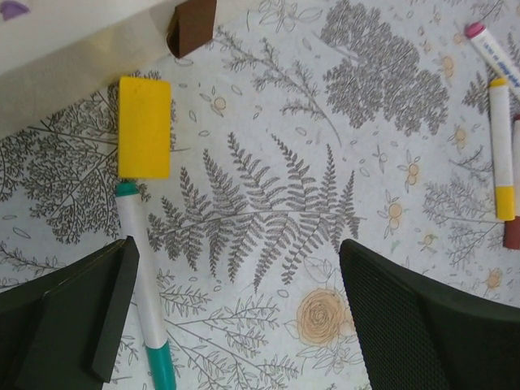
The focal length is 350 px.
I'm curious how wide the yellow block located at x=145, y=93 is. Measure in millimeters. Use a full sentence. The physical width of the yellow block located at x=145, y=93 comes out to 24 mm.
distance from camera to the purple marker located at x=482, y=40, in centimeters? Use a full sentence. The depth of the purple marker located at x=482, y=40 is 28.6 cm.
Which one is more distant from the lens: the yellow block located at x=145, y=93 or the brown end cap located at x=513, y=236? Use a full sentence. Measured from the camera, the farther of the yellow block located at x=145, y=93 and the brown end cap located at x=513, y=236 is the brown end cap.
